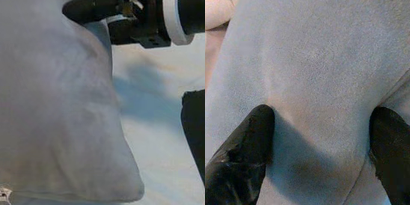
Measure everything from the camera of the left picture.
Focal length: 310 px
depth reading for the spot at <31, 17>: 0.272 m
measured depth of the spot at <62, 53>: 0.252 m
the spot at <87, 138> z distance from camera: 0.231 m
front-most of the spot at <69, 15>, the spot at <4, 153>: The spot at <4, 153>
the spot at <72, 170> distance from viewpoint: 0.232 m
